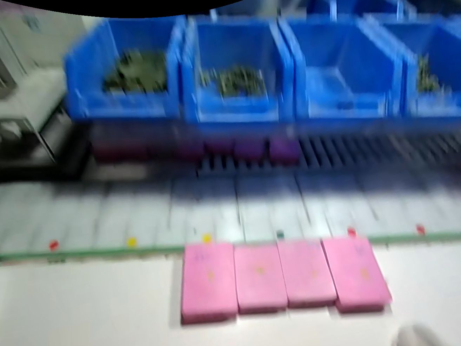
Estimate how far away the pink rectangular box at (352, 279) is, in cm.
31.3
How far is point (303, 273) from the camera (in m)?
0.308
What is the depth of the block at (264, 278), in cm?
31.0
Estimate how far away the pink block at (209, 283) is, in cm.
30.4
